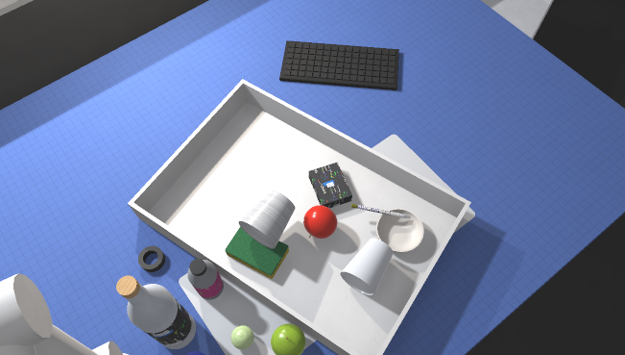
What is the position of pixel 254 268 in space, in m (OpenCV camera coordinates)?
(-0.120, 0.191, 1.038)

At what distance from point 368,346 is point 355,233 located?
241mm

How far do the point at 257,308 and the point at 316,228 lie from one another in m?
0.202

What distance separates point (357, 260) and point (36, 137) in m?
0.845

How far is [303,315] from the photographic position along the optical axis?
3.290 ft

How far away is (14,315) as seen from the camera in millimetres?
568

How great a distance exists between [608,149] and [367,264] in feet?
2.205

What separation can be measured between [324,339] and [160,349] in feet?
1.082

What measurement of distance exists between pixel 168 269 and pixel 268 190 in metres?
0.278

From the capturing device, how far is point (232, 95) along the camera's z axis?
1191 millimetres

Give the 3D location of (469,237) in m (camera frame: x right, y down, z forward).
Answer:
(0.342, 0.130, 1.086)

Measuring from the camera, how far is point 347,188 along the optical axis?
1.112m

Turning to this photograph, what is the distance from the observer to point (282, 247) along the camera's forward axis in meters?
1.045

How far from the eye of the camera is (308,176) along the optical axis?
3.789 feet

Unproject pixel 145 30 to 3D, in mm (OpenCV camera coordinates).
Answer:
(-459, -403, 1381)

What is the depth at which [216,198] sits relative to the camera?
1.134 meters

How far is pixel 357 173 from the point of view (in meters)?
1.162

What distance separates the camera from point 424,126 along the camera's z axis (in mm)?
1229
